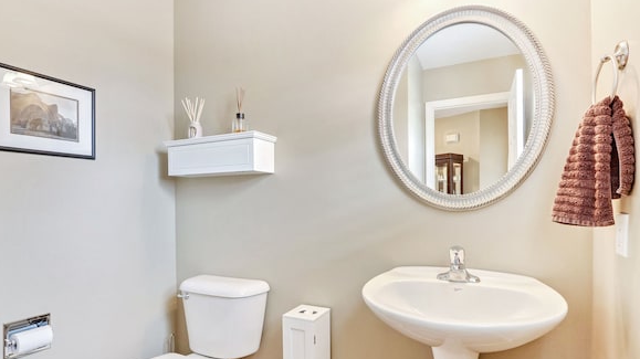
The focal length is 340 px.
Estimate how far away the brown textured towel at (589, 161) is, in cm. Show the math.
Endpoints: (617, 95), (579, 226)
True span: about 38.6 cm
Apparent span = sqrt((617 - 579)^2 + (226 - 95)^2) = 136 px
Distance from the camera = focal length * true span / apparent span = 340 * 38.6 / 136 = 96.5 cm
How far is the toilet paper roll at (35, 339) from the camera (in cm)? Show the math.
Endpoints: (13, 345), (53, 334)
True span: about 17.7 cm
Apparent span = sqrt((53 - 13)^2 + (345 - 334)^2) = 41 px
Distance from the camera = focal length * true span / apparent span = 340 * 17.7 / 41 = 146.8 cm
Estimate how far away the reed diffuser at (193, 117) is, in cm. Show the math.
Endpoints: (193, 98), (194, 138)
True span: about 23.5 cm
Apparent span = sqrt((194 - 193)^2 + (138 - 98)^2) = 40 px
Distance from the camera = focal length * true span / apparent span = 340 * 23.5 / 40 = 199.8 cm
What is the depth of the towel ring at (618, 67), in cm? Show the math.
Endpoints: (616, 44), (595, 103)
True span: about 18.0 cm
Apparent span = sqrt((616 - 595)^2 + (103 - 44)^2) = 63 px
Distance from the camera = focal length * true span / apparent span = 340 * 18.0 / 63 = 97.1 cm
